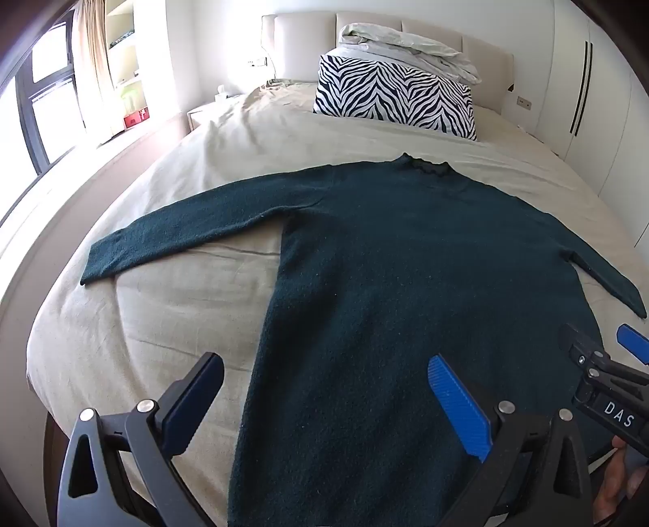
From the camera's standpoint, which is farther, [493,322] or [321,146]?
[321,146]

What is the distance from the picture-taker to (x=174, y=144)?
1.33m

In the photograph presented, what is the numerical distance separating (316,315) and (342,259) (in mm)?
76

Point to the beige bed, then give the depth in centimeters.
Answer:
(170, 308), 23.4 centimeters

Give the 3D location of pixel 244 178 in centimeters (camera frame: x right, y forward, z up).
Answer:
(-13.3, 37.8, 16.7)

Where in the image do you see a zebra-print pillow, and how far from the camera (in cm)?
(394,93), 65.2 cm

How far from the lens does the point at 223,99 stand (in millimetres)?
1467

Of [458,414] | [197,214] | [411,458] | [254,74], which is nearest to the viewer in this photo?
[458,414]

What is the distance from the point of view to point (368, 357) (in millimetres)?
205

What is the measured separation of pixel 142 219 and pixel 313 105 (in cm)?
75.6

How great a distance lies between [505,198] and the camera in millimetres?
364

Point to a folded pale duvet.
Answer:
(406,45)

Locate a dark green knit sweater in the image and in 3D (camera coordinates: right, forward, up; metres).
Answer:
[406, 276], at (0.089, 0.261, 0.003)

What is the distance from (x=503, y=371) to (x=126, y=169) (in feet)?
5.47

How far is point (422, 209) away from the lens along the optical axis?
336 mm

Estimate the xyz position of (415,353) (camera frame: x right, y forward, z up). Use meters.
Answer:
(0.081, 0.206, -0.066)

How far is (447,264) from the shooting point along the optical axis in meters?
0.27

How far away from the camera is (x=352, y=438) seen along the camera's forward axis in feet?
0.53

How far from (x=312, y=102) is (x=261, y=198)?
744mm

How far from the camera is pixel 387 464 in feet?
0.48

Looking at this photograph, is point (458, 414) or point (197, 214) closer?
point (458, 414)
